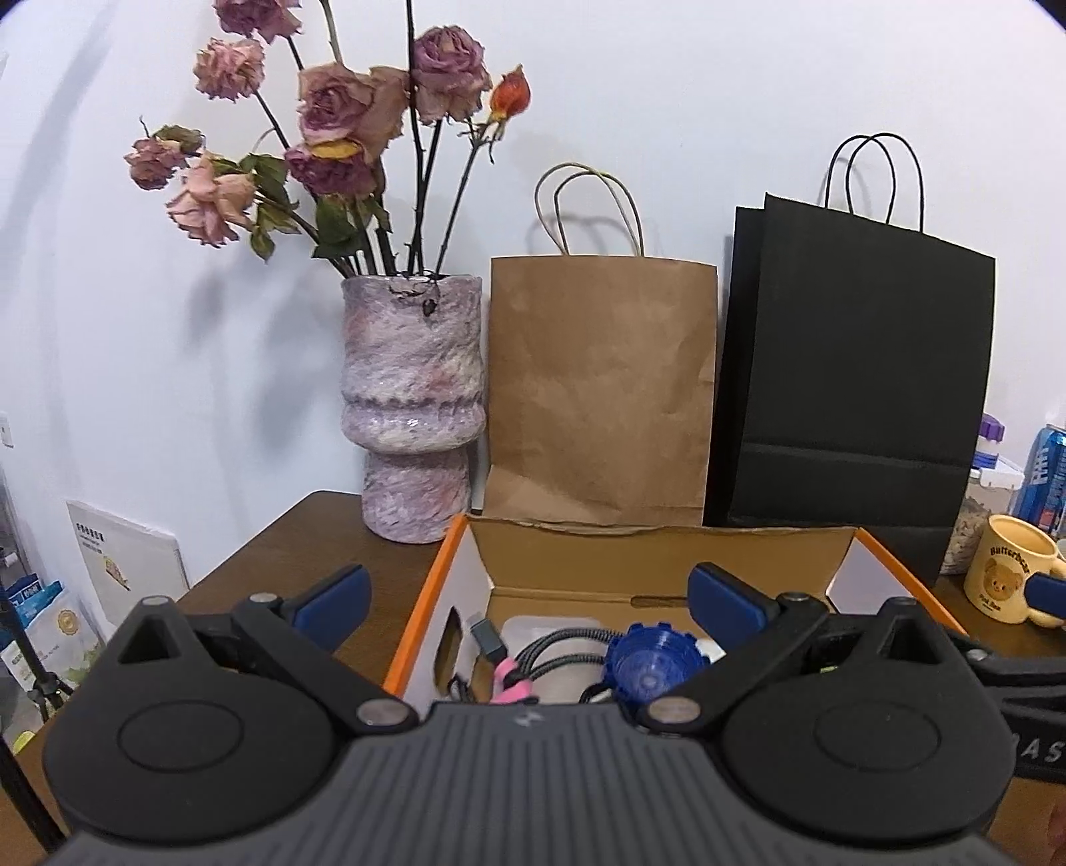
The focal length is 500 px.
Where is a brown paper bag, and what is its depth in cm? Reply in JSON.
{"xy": [601, 347], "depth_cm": 41.4}
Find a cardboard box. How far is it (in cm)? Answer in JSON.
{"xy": [508, 569], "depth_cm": 36.8}
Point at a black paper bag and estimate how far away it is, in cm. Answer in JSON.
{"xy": [857, 350], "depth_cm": 33.1}
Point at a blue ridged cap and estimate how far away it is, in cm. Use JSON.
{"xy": [649, 659], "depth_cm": 21.9}
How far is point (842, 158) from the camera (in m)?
0.369
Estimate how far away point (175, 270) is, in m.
0.523
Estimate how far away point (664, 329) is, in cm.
40.1
